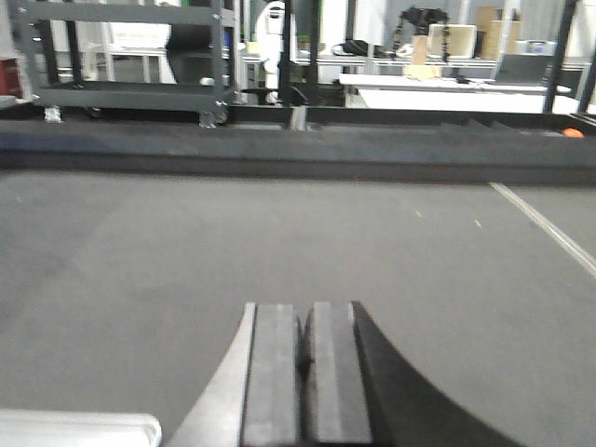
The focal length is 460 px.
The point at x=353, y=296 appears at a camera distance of 56.3 centimetres.
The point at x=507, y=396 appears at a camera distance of 41.8 centimetres.
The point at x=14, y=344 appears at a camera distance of 47.0 centimetres.
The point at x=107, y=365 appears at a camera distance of 44.8 centimetres.
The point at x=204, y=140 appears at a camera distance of 95.1 centimetres.
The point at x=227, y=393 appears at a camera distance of 8.5 centimetres.
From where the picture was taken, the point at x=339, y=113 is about 171.4 centimetres away.
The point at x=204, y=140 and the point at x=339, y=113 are 86.8 centimetres apart.
